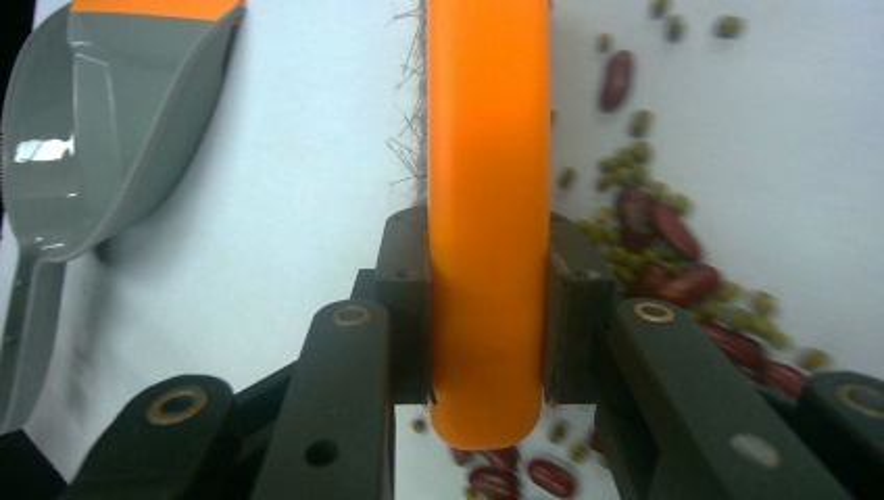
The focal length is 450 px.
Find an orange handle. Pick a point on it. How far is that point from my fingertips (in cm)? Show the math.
Where the fingertips would meet: at (476, 284), depth ≈ 11.2 cm
Orange handle: at (486, 34), depth ≈ 7.5 cm
Forward = object depth - fingertip depth = 7.5 - 11.2 = -3.7 cm
Right of the fingertips ≈ -0.1 cm
Down from the fingertips ≈ -4.4 cm
Distance = sqrt(forward^2 + right^2 + down^2) = sqrt((-3.7)^2 + (-0.1)^2 + (-4.4)^2) = 5.7 cm
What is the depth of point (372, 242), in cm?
16.2
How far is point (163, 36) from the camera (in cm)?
23.2
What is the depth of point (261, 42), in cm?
19.7
